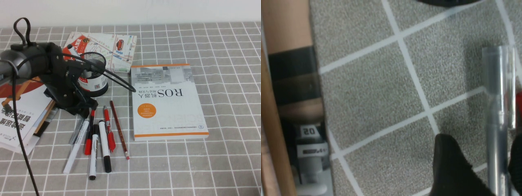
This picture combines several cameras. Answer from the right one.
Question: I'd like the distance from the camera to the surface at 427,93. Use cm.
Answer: 12.0 centimeters.

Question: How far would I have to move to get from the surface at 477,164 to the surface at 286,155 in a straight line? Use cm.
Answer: 9.2 centimeters.

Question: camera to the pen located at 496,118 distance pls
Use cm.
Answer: 12.4 centimeters.

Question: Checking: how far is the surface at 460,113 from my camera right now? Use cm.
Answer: 12.3 centimeters.

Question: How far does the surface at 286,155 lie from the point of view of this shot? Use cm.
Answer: 10.7 centimeters.

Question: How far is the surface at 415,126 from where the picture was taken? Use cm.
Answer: 12.2 centimeters.

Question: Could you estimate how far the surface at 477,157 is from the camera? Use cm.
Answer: 12.8 centimeters.

